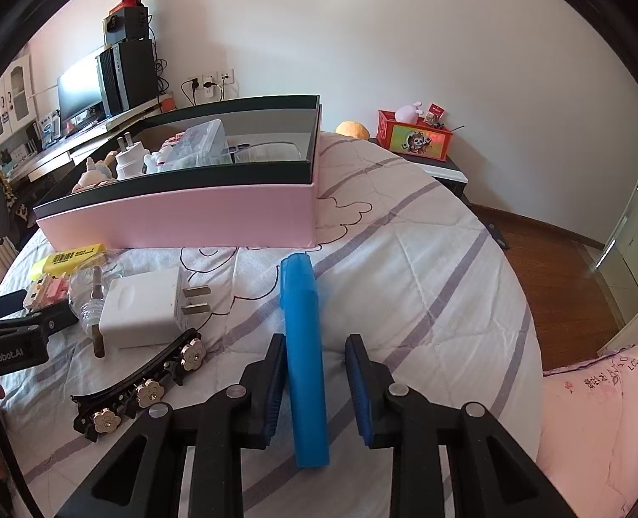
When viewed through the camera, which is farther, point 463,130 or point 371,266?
point 463,130

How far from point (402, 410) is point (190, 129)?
230 mm

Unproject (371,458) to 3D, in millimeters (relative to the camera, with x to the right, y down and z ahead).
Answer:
(21, 78, 78)

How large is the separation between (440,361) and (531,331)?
0.258 ft

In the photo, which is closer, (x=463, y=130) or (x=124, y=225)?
(x=124, y=225)

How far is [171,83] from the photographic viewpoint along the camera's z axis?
986mm

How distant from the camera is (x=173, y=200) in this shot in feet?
0.456

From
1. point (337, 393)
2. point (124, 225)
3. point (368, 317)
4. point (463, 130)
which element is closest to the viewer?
point (337, 393)

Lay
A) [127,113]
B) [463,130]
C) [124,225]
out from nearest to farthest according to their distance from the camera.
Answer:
[124,225], [127,113], [463,130]

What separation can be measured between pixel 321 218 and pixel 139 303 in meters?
0.131

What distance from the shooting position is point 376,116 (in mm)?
1152

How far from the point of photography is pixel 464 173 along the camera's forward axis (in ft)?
4.310

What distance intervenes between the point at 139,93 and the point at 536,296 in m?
2.249

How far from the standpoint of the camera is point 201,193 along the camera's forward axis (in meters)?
0.137

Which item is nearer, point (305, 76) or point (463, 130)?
point (305, 76)

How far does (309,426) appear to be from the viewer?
78 millimetres

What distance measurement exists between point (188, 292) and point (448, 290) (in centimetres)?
14.8

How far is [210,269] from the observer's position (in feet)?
0.492

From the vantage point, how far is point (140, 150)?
7.24 inches

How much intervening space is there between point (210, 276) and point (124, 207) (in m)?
0.083

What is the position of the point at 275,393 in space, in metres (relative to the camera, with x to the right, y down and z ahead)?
(-0.014, 0.044, 0.077)

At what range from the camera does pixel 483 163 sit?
1248 millimetres

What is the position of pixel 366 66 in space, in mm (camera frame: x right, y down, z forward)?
(227, -922, 969)
